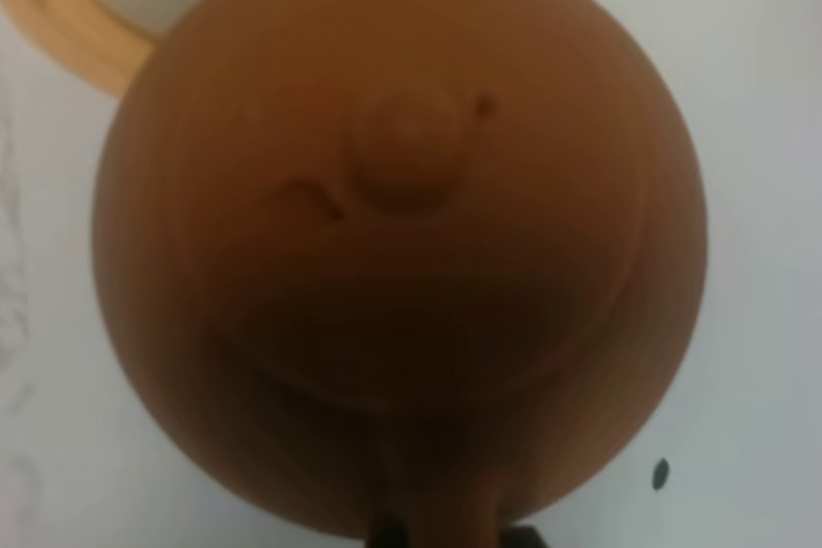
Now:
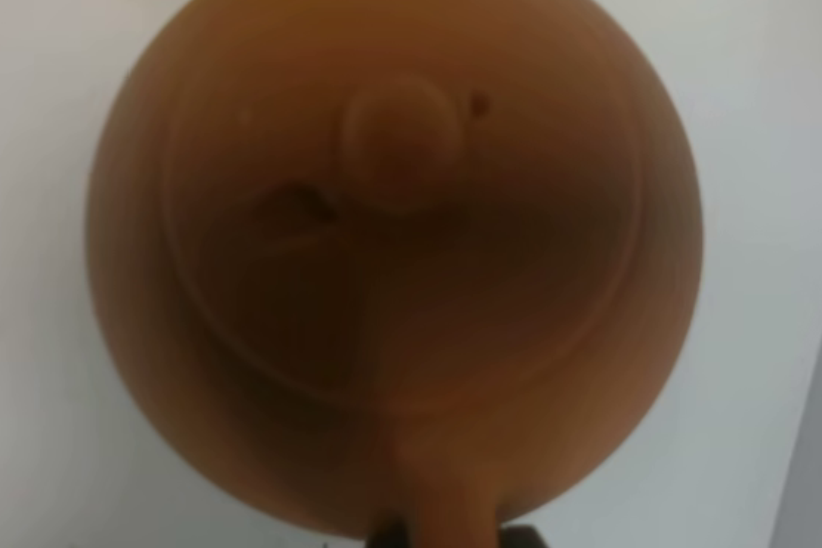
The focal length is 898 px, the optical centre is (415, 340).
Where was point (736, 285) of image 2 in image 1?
out of view
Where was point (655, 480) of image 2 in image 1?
[794, 474]
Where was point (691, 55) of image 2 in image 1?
[739, 51]
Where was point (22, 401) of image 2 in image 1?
[168, 483]
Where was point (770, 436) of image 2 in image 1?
out of view
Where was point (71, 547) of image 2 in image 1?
out of view
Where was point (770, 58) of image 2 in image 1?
out of view
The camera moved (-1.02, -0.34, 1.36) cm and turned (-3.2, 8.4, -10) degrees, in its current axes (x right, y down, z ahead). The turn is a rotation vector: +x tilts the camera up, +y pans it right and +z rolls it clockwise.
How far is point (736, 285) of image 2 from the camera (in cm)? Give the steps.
Same point in image 1: out of view, so can't triangulate
Depth ~ 34.9 cm
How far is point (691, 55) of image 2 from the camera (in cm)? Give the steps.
Same point in image 1: (739, 51)
Lens distortion: small
Without the rotation = (739, 51) rotated by (3.2, -8.4, 10) degrees = (649, 57)
Disparity in x = 649 - 691 = -42 px
Pixels from centre = 649 - 415 = 234 px
Depth = (focal length * move right - pixels from centre * move ahead) / disparity = (898 * (-1.02) - 234 * 1.36) / (-42) = (-915.96 - 318.24) / (-42) = -1234.2 / (-42) = 29.4 cm
